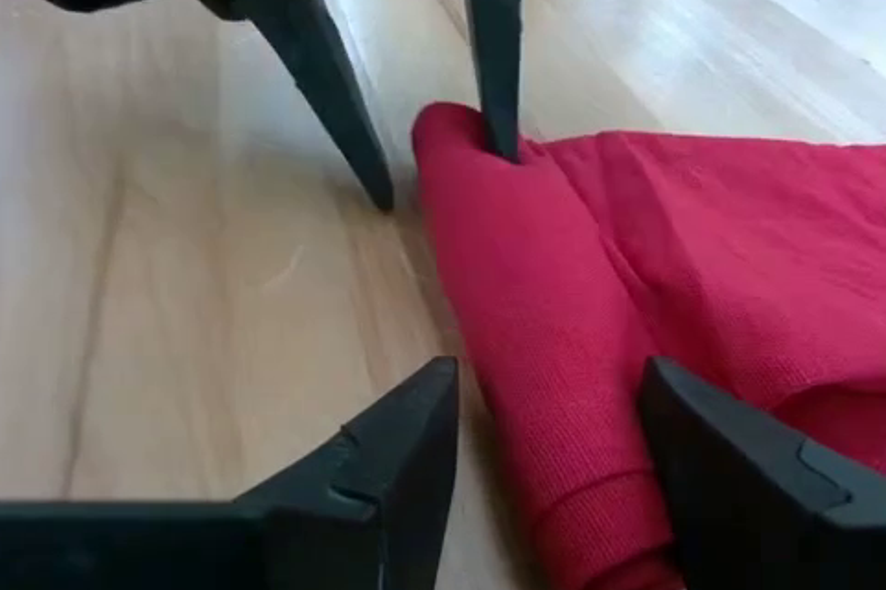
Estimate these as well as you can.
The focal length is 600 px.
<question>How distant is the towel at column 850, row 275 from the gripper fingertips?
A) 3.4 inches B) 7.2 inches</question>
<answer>A</answer>
